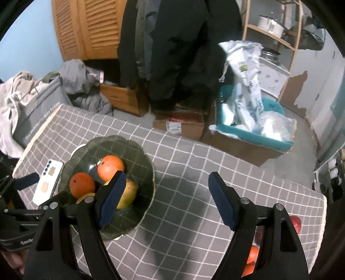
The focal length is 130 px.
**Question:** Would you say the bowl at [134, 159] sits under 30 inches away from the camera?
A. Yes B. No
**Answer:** A.

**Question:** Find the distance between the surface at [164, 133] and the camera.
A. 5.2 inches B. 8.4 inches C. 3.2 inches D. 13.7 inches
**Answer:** D.

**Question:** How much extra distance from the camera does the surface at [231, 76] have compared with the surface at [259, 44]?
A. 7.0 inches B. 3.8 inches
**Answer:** A.

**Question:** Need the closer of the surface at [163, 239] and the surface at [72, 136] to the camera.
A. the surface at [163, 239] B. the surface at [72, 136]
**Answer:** A.

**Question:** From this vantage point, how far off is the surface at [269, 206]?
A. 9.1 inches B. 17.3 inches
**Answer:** A.

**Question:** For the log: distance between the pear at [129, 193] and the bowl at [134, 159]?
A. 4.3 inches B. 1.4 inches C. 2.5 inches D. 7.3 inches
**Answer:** A.

